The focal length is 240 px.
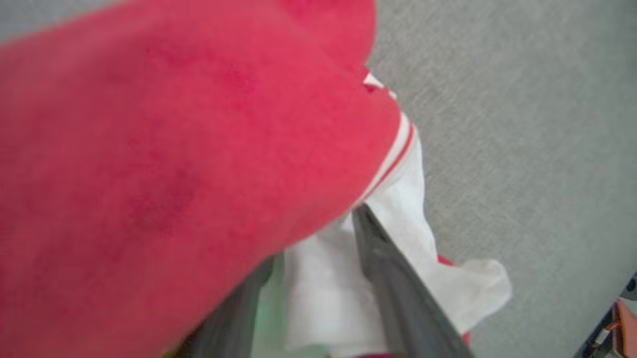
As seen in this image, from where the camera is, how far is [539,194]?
0.149 meters

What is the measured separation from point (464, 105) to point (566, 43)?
86 mm

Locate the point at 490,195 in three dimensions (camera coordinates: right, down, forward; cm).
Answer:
(10.2, 1.3, 14.4)

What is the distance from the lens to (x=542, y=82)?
0.476 ft

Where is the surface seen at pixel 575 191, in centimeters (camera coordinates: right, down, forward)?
(16.8, 1.2, 15.3)

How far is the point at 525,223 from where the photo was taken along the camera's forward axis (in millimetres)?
149

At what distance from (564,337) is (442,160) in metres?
0.167

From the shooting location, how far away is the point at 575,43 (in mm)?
148

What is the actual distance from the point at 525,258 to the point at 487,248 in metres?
0.031

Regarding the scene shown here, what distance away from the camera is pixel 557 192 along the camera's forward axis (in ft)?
0.495

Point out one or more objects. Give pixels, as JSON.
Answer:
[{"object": "garment", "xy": [174, 164]}]

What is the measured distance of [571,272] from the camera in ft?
0.523

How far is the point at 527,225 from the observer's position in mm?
149

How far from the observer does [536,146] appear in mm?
146

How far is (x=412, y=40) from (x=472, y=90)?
0.045 meters
